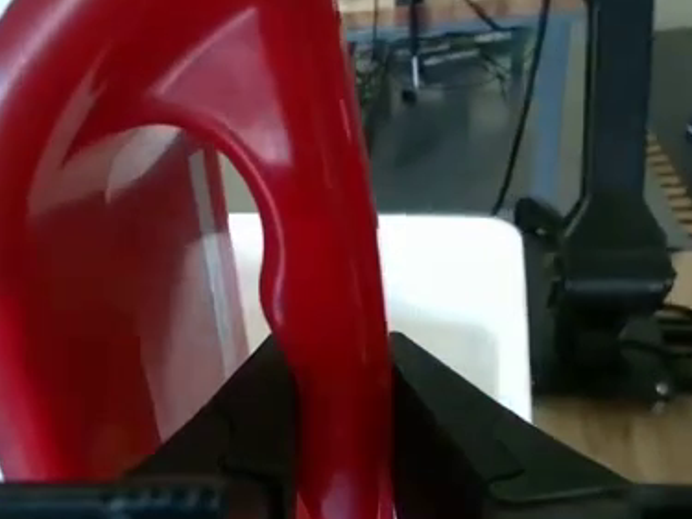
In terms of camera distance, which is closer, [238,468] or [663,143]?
[238,468]

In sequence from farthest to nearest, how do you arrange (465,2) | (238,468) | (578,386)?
(465,2) → (578,386) → (238,468)

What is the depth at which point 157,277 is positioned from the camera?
0.12 meters

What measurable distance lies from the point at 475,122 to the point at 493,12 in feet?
3.88

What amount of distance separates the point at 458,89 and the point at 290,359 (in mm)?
2836

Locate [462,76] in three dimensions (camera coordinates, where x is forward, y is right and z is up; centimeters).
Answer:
(275.5, 51.6, 82.4)

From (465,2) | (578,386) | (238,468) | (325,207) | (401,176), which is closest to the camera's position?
(238,468)

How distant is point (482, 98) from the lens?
2.68 m

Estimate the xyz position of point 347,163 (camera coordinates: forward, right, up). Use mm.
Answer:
(84, 0, 13)

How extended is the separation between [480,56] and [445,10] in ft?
4.72

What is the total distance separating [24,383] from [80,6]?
0.189 ft

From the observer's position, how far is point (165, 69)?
3.31 inches

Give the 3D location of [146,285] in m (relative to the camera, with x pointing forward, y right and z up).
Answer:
(0.116, -0.040, -0.005)

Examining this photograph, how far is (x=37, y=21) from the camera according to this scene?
76 mm

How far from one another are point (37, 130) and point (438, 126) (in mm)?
2565

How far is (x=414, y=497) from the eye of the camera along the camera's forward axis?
0.261 feet

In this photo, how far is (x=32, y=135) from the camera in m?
0.08

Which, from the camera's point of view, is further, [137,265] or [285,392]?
[137,265]

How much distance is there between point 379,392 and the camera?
0.292 feet

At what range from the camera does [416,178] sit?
2.30 m

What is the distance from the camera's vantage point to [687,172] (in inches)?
87.47

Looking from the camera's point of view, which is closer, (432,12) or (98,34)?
(98,34)
